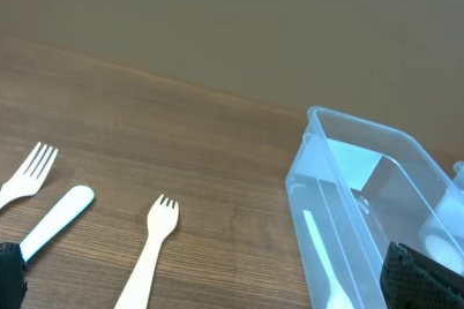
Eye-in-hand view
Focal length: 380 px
Projected onto the approach axis, the distance from the fingertips to the white fork at (23, 185) comes to 20cm.
To bring the tool in line with the white fork at (23, 185), nudge it left.
